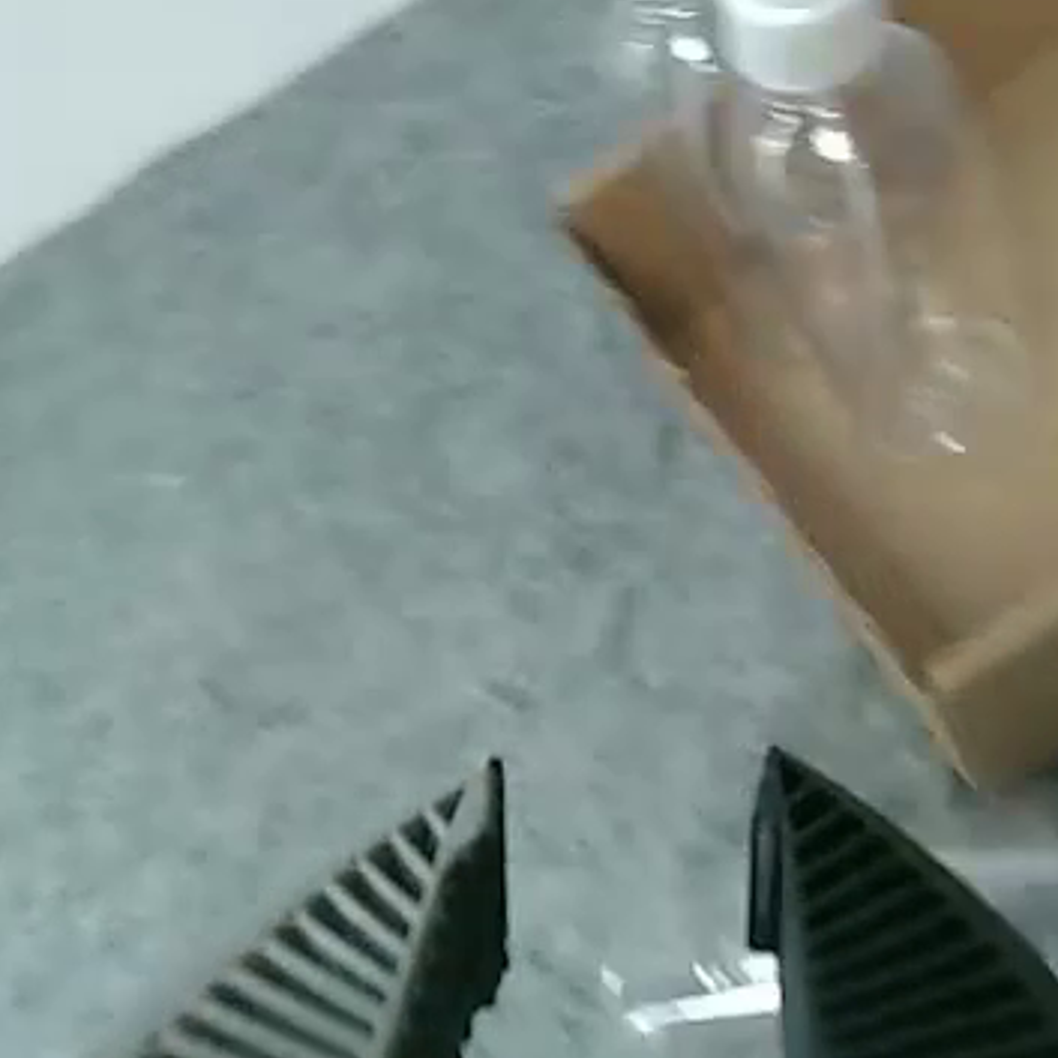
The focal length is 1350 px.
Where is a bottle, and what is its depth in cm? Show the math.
Location: (858, 163)
Opposite edges: (738, 194), (954, 90)
Size in the image = sqrt((954 - 738)^2 + (194 - 90)^2) = 240 px
True size: about 4.1 cm
Distance from the camera = focal length * true size / size in the image = 1350 * 4.1 / 240 = 23.1 cm
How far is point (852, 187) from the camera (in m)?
0.23
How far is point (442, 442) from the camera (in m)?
0.36
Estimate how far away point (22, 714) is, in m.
0.38
